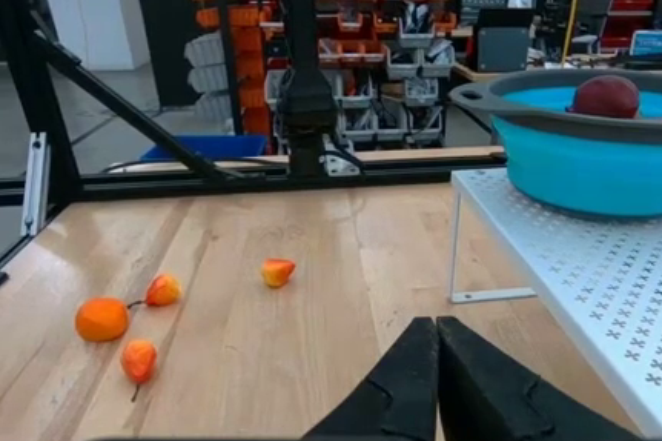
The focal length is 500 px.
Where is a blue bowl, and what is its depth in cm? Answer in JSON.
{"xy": [598, 165], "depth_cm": 32.1}
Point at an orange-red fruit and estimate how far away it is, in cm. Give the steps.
Location: (99, 320)
Endpoints: (102, 298), (102, 340)
Size in the image = 340 − 298 = 42 px
True size ≈ 3.8 cm
Distance = focal length × true size ÷ size in the image = 500 × 3.8 ÷ 42 = 45.2 cm
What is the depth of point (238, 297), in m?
0.526
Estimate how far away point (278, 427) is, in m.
0.370
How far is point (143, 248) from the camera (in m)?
0.622
